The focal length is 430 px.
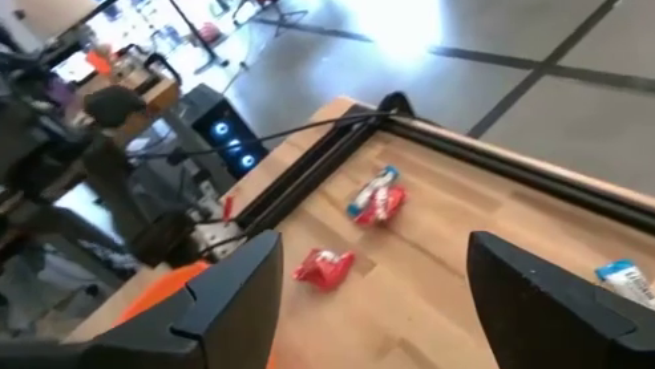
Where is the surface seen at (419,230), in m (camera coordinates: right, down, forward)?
(0.116, 0.057, 0.541)

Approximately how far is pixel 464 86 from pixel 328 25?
186.4 cm

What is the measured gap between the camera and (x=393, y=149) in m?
0.673

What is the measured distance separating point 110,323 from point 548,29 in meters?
2.245

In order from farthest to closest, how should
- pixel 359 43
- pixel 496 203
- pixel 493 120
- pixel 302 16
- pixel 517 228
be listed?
pixel 302 16 → pixel 359 43 → pixel 493 120 → pixel 496 203 → pixel 517 228

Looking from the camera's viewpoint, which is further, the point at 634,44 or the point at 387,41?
the point at 387,41

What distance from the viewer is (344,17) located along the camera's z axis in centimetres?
359.0

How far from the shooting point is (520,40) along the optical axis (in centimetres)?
216.3

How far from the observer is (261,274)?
83mm

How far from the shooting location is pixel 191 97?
2376mm

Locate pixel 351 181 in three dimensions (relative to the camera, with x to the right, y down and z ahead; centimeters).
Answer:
(3.8, -0.6, 67.5)

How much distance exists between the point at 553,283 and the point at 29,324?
2581mm

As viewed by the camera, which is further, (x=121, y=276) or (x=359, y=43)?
(x=359, y=43)

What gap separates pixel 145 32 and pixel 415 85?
291.0cm

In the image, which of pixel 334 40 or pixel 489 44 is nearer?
pixel 489 44

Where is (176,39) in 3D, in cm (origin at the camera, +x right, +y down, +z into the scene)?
(-145.7, -140.6, 421.7)

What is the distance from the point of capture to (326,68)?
10.134 ft

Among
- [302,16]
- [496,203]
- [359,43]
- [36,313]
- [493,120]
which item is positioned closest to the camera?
[496,203]

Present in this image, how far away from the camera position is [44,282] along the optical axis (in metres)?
2.113

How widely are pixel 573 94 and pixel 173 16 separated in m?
3.704

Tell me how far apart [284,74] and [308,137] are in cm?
269.3

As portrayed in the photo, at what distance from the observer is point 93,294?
2.314m

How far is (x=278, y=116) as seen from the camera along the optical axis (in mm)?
2945
